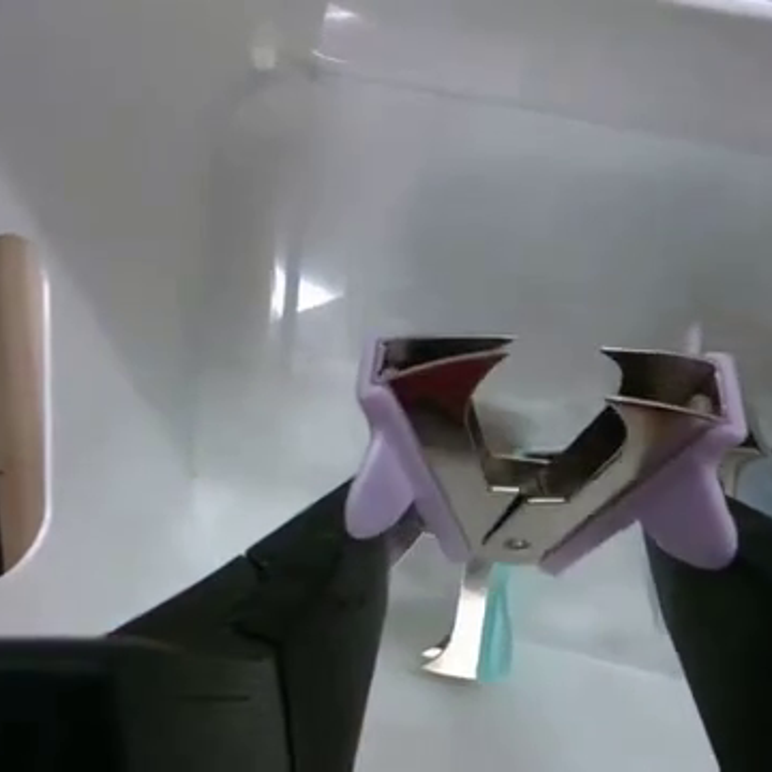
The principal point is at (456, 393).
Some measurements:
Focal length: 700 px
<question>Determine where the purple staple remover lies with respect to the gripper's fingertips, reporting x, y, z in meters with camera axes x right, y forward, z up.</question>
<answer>(-0.003, -0.027, 0.006)</answer>
